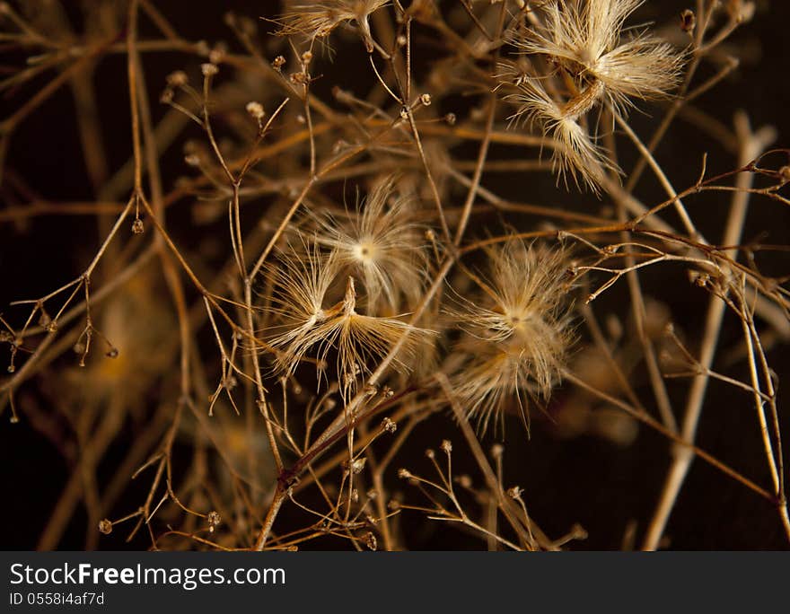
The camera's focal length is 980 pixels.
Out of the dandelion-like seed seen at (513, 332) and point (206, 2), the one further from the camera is point (206, 2).
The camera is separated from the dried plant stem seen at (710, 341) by 10.8 cm.
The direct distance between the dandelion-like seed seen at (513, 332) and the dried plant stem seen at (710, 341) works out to 2.9 cm.
